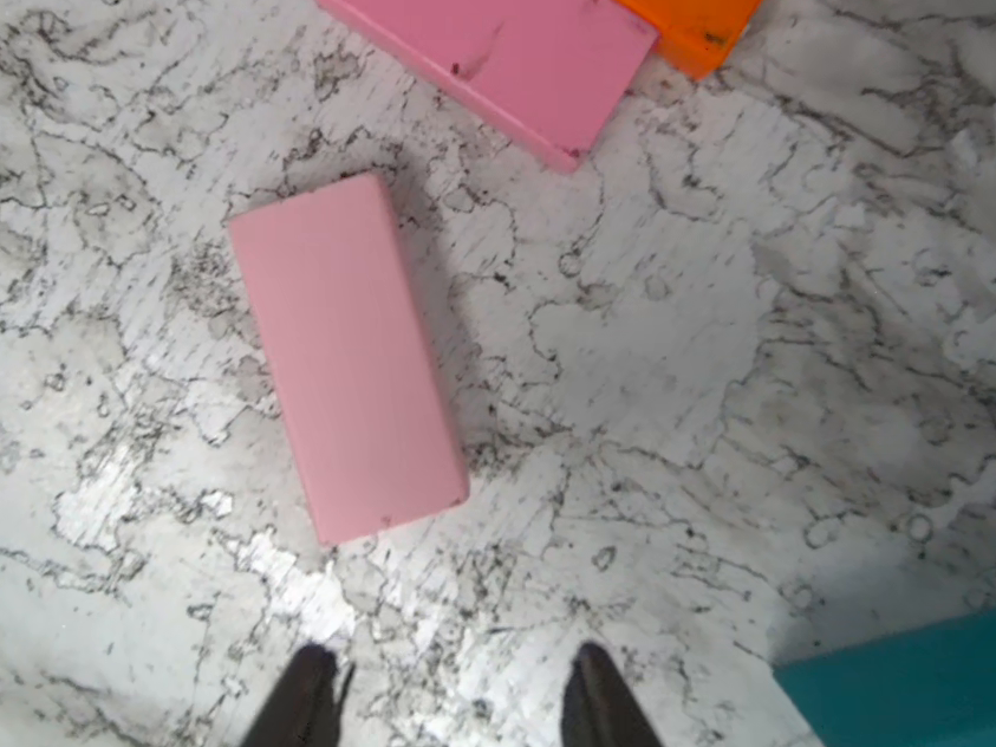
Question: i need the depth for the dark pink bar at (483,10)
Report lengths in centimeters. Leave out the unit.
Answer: 15

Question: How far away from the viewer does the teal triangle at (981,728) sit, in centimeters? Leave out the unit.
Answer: 13

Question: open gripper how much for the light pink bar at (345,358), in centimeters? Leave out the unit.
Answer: 3

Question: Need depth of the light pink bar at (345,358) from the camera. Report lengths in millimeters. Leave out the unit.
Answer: 147

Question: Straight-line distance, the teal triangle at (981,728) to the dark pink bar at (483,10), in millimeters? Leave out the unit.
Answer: 141

